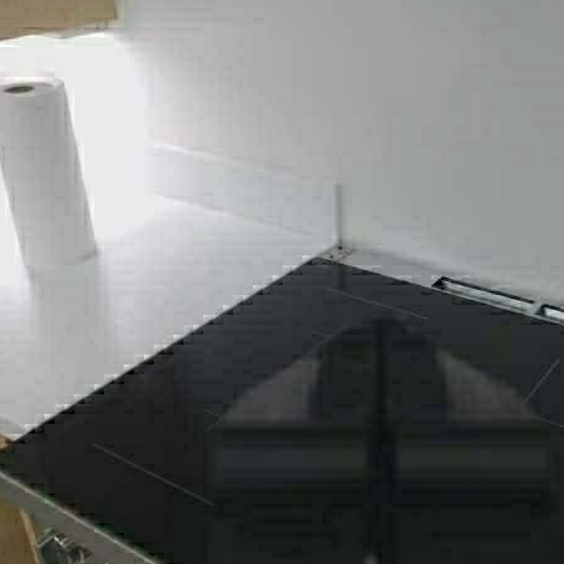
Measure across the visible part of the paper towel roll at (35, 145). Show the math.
True size ~ 24.8 cm
Endpoints: (22, 77), (60, 265)
Size in pixels = sqrt((60 - 22)**2 + (265 - 77)**2) = 192 px
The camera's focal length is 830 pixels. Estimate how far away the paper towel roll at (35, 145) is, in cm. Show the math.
Distance = focal length * true size / size in pixels = 830 * 24.8 / 192 = 107.2 cm
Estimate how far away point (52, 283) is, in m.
1.107
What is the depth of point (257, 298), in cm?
108.6
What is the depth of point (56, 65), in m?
1.238
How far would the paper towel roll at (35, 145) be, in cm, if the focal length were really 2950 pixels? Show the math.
Distance = focal length * true size / size in pixels = 2950 * 24.8 / 192 = 381.0 cm
